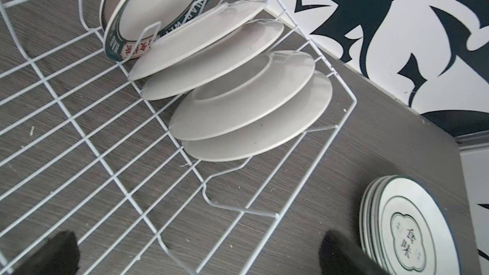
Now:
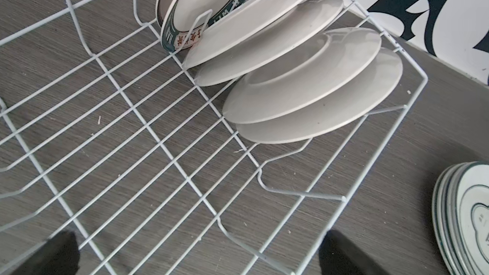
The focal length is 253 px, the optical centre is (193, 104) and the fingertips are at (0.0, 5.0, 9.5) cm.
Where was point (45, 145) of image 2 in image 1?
out of view
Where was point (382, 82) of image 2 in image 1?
[315, 104]
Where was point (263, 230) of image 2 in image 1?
[205, 245]
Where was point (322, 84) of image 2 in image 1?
[263, 103]
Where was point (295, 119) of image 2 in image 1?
[235, 139]
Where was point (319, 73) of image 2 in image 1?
[261, 92]
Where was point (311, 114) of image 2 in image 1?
[250, 134]
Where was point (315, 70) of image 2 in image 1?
[257, 89]
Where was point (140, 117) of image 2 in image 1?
[79, 129]
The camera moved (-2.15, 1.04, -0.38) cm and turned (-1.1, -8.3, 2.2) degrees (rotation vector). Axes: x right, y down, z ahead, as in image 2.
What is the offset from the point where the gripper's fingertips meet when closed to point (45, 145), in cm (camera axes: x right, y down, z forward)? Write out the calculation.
Match in image 1: out of view, so can't triangulate
Depth by eye: about 28.4 cm
Right of the camera: about -16.6 cm
Down from the camera: about 4.4 cm
From the fingertips = (right, down, depth) - fingertips = (-16.6, 4.4, 28.4) - (0.0, 5.0, 9.5) = (-16.6, -0.6, 18.9) cm
Between the fingers? no
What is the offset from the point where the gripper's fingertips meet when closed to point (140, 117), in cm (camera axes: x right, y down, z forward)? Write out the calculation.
Match in image 1: (79, 129)
Lens distortion: small
With the camera's turn undone = (79, 129) rotated by (1.1, 8.3, -2.2) degrees = (122, 126)
Shift in x = 122 - 140 = -18 px
Pixels from centre = 122 - 193 = -71 px
Depth = (focal length * move right - pixels from centre * move ahead) / shift = (253 * (-2.15) - (-71) * (-0.38)) / (-18) = (-543.95 - 26.98) / (-18) = -570.93 / (-18) = 31.7 cm
Right of the camera = (x - centre x) * depth / focal length = (140 - 193) * 31.7 / 253 = -6.6 cm
Down from the camera = (y - centre y) * depth / focal length = (117 - 104) * 31.7 / 253 = 1.6 cm
From the fingertips = (right, down, depth) - fingertips = (-6.6, 1.6, 31.7) - (0.0, 5.0, 9.5) = (-6.6, -3.4, 22.2) cm
Between the fingers? no
